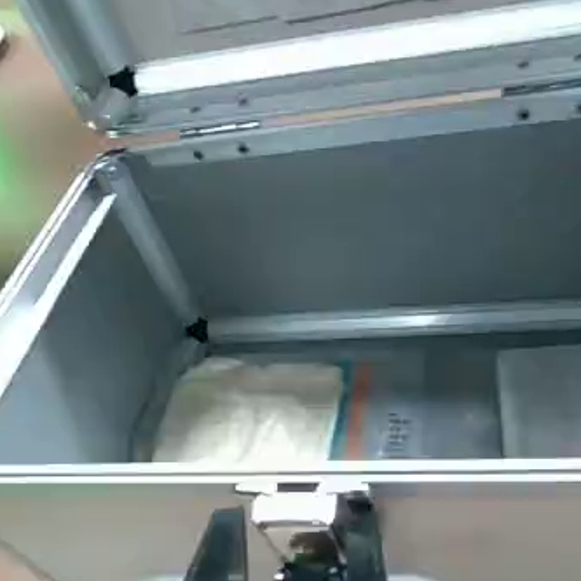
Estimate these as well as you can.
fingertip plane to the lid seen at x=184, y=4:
14.4 cm
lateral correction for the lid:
left
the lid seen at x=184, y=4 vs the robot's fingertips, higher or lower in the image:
higher
